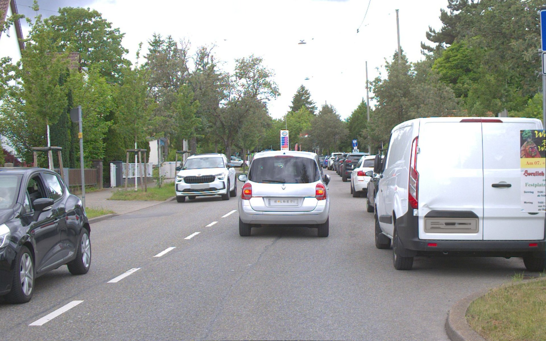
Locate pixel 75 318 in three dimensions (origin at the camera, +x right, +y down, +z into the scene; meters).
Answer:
(-1.83, 1.41, 9.11)

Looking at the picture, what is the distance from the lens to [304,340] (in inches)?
320

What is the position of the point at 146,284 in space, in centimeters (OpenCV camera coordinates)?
(-148, 138, 1152)

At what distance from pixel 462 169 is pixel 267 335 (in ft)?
14.5

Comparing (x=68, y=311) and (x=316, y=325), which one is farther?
(x=68, y=311)

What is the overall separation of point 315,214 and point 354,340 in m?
8.70

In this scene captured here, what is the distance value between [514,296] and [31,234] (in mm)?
4992

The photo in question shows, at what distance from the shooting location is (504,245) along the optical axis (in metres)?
11.7

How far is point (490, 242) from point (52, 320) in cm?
548

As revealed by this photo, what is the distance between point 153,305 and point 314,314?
177cm

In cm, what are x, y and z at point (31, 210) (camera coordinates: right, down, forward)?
(-265, 48, 1079)

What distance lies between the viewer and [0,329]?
8581 mm

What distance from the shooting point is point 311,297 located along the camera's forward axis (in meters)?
10.5

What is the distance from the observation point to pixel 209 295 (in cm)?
1062

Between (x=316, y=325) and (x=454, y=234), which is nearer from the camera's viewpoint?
(x=316, y=325)

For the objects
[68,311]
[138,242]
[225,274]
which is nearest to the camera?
[68,311]

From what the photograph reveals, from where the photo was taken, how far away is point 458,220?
38.6 feet

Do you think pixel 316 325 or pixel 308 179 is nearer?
pixel 316 325

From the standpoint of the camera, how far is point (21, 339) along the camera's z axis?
809 cm

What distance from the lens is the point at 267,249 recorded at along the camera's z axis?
16003mm

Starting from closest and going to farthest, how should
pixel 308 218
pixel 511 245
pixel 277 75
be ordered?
pixel 511 245, pixel 308 218, pixel 277 75

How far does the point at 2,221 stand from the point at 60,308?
1139mm

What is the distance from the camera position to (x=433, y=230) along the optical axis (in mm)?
11846
